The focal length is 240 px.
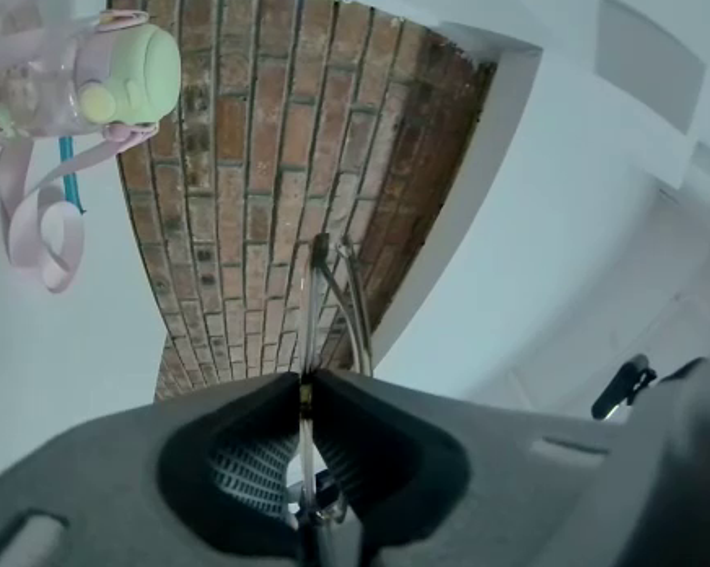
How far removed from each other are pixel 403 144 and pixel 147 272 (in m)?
0.657

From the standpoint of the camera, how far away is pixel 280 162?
1.343ft

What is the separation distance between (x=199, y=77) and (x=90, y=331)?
0.449 metres

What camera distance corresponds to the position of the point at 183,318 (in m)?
0.605

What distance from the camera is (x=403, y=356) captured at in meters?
0.896

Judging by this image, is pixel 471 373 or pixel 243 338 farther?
pixel 471 373

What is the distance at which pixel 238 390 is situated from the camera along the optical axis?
3.04 inches

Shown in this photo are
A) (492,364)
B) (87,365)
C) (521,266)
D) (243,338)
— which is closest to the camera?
(87,365)

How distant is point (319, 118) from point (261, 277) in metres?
0.404

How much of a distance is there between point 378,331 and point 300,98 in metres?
0.798

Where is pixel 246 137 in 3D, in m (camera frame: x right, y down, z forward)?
(-0.181, -0.254, 0.354)

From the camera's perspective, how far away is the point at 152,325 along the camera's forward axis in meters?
0.497

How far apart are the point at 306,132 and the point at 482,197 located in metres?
0.361

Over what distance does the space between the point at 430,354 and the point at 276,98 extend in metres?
0.958

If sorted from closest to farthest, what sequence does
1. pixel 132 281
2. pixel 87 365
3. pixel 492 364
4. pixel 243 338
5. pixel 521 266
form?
pixel 87 365, pixel 132 281, pixel 521 266, pixel 243 338, pixel 492 364

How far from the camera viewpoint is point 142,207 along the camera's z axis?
0.354 metres

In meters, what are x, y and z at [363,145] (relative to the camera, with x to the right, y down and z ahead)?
(0.025, -0.272, 0.448)

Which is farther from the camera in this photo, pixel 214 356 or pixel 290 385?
pixel 214 356

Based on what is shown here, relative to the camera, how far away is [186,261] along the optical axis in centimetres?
47.8

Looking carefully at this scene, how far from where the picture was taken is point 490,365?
1.415 m

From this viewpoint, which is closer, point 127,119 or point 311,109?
point 127,119

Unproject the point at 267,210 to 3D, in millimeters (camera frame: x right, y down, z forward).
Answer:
(-178, -150, 472)

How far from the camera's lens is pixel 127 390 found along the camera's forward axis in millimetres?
364
